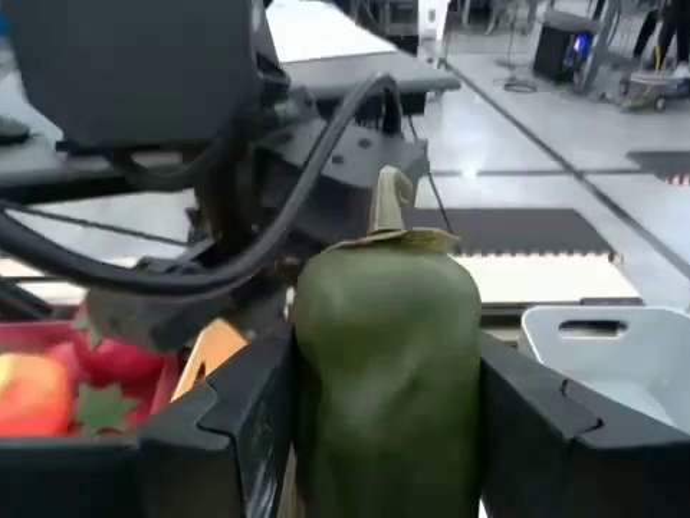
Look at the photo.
- Suppose a robot drags the grey basket at (641,366) a little to the left. Relative to the image, is that away from the centre or toward the centre?
- Toward the centre
- Suppose a half-photo thumbnail must exclude the part of the grey basket at (641,366). Which half, left or right, should it show?
- Left
